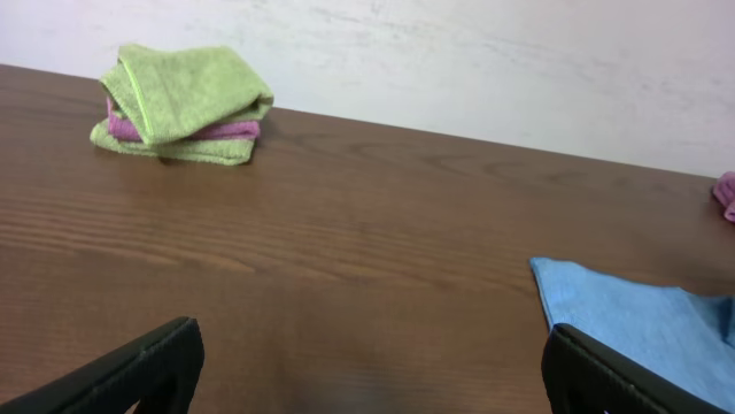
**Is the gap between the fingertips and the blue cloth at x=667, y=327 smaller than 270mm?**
Nope.

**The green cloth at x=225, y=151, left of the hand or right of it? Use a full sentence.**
The side of the gripper that the green cloth at x=225, y=151 is on is the left.

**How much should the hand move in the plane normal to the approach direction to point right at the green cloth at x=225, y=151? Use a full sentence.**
In the gripper frame, pointing the fingers straight at the green cloth at x=225, y=151 calls for a shift of 168mm to the left and 59mm down.

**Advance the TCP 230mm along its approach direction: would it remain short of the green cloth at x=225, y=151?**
Yep.

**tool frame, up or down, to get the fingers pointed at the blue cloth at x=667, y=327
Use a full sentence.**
In gripper coordinates, pointing straight at the blue cloth at x=667, y=327 requires the gripper to move down.

